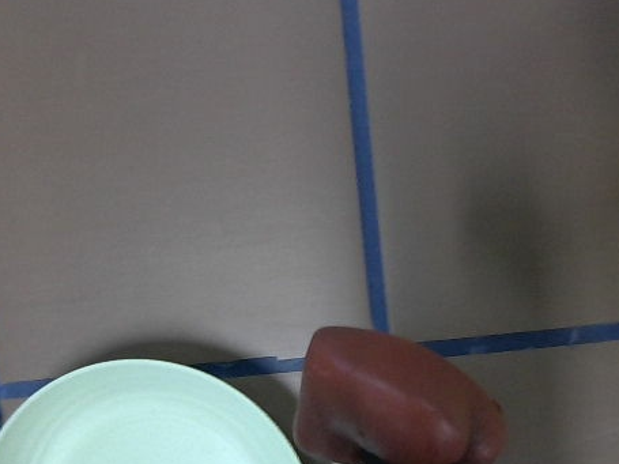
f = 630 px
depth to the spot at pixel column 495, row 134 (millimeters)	357
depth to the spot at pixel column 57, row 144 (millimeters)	375
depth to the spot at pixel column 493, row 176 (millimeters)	358
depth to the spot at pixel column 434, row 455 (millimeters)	135
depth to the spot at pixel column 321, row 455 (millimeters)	164
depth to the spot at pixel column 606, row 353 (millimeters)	356
